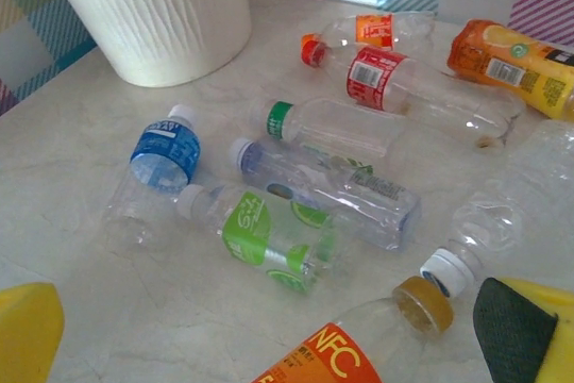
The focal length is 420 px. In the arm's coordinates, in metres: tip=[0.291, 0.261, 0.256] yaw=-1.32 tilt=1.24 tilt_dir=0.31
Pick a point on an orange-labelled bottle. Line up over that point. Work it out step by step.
Orange-labelled bottle: at (315, 372)
Going straight down, the gripper lands: below the picture
Error right in the picture ~ -0.004 m
Error up in the picture ~ 0.037 m
Picture right, in the arm's axes = (cos(yaw), sin(yaw)) = (cos(-1.32), sin(-1.32)) = (0.248, -0.969)
Picture up, in the arm's axes = (-sin(yaw), cos(yaw)) = (0.969, 0.248)
Move = error right * picture right + error up * picture up = -0.004 * (0.248, -0.969) + 0.037 * (0.969, 0.248) = (0.035, 0.013) m
Target = tip + move = (0.291, 0.261) + (0.035, 0.013) = (0.326, 0.274) m
Distance to move = sqrt(0.035**2 + 0.013**2) = 0.037 m
Lined up to begin with (within 0.02 m)? 0.037 >= 0.02, so no
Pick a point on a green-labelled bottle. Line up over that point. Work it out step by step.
Green-labelled bottle: at (267, 240)
Going straight down, the gripper lands: below the picture
Error right in the picture ~ -0.032 m
Error up in the picture ~ 0.131 m
Picture right, in the arm's axes = (cos(yaw), sin(yaw)) = (cos(-1.32), sin(-1.32)) = (0.248, -0.969)
Picture up, in the arm's axes = (-sin(yaw), cos(yaw)) = (0.969, 0.248)
Move = error right * picture right + error up * picture up = -0.032 * (0.248, -0.969) + 0.131 * (0.969, 0.248) = (0.119, 0.063) m
Target = tip + move = (0.291, 0.261) + (0.119, 0.063) = (0.410, 0.324) m
Distance to move = sqrt(0.119**2 + 0.063**2) = 0.135 m
Lined up to begin with (within 0.02 m)? 0.135 >= 0.02, so no
